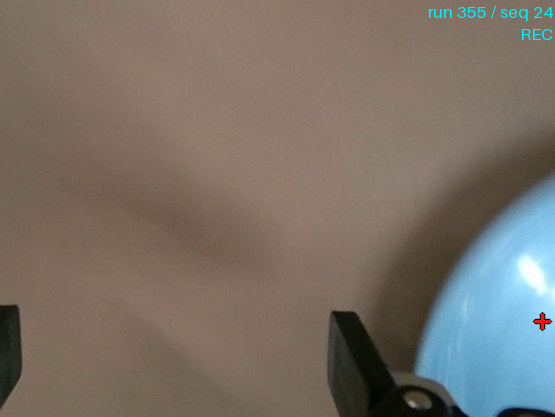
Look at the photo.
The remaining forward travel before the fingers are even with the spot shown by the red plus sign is 4.3cm.
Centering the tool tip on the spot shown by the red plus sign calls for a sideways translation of 14.4cm right.
